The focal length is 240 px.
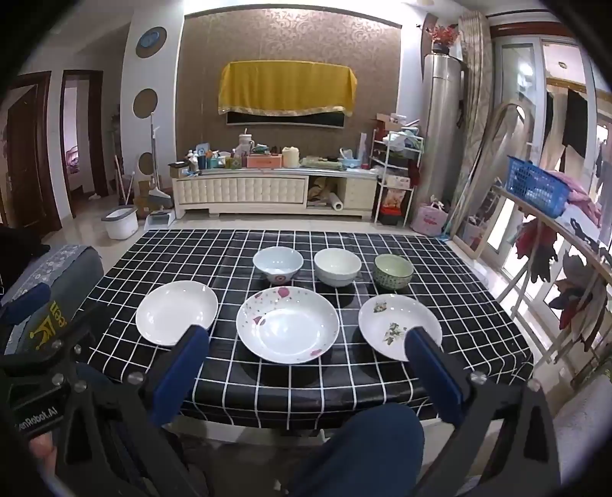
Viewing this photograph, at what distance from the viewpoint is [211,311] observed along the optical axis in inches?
16.61

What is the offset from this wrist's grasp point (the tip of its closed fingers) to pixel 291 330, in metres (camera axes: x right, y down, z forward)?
(-0.028, 0.097, 0.301)

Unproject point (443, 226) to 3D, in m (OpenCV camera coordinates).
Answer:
(1.266, -0.306, 1.874)

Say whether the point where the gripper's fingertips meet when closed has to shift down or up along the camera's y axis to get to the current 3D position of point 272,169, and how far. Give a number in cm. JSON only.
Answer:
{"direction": "up", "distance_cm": 73.8}

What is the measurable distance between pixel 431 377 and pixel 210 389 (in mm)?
340

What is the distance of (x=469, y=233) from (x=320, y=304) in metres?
2.134

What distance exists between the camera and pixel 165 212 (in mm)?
1723

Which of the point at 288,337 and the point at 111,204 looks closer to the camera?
the point at 288,337

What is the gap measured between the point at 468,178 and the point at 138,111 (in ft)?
10.490

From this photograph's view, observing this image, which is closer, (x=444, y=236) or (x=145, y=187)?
(x=145, y=187)

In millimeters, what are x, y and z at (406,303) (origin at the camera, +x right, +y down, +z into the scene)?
(220, 96, 475)

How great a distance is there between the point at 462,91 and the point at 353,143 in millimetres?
1237

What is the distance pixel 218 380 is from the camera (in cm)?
32.3

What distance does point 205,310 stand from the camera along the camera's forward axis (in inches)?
16.94

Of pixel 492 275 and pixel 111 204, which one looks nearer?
pixel 492 275

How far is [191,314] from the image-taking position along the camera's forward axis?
427mm

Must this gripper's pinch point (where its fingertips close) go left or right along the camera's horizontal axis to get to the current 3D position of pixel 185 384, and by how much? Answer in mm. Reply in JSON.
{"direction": "left", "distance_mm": 53}

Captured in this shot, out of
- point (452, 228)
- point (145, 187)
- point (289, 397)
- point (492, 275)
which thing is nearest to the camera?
point (289, 397)

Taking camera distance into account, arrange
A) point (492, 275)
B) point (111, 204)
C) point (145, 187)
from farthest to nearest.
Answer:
point (111, 204) → point (145, 187) → point (492, 275)

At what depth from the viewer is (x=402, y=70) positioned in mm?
1526

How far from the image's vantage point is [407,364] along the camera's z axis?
36.8cm

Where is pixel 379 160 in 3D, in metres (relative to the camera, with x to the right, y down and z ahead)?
(0.638, -0.862, 1.834)

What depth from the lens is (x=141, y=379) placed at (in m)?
0.064

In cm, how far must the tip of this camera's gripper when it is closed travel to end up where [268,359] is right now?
24.2

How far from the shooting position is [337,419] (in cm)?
31.5

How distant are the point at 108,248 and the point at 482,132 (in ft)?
10.728

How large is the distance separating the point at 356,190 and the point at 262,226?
2.745ft
